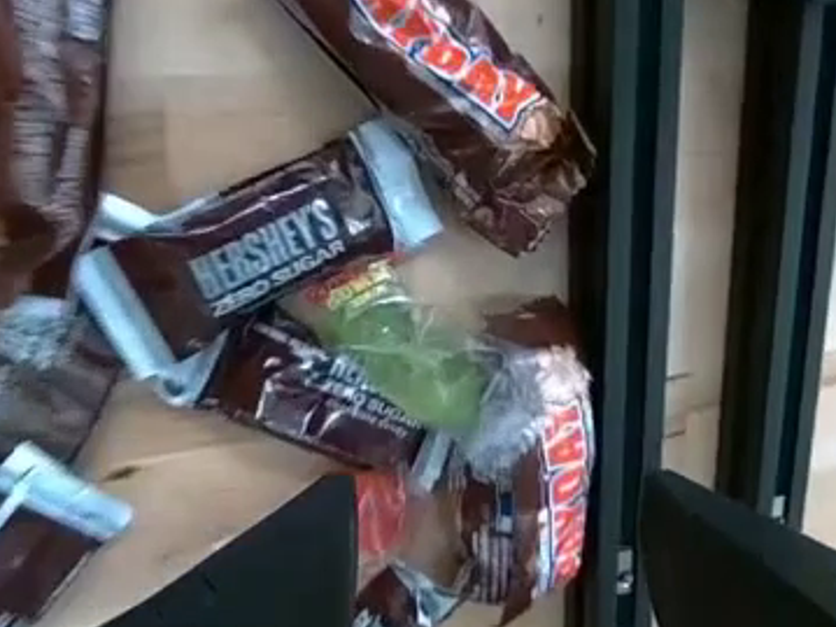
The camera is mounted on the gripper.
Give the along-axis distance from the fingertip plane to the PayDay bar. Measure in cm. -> 8.0 centimeters
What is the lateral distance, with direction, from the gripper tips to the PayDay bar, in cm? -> Left by 1.3 centimeters
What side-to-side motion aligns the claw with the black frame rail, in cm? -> Right by 3.4 centimeters
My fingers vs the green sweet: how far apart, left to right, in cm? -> Left by 1.8 centimeters
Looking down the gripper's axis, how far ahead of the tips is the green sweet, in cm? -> 7.5 centimeters
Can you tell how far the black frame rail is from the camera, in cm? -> 19.5 centimeters
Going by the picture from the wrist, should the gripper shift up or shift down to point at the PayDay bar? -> Up
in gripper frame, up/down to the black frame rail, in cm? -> Up by 0.4 centimeters
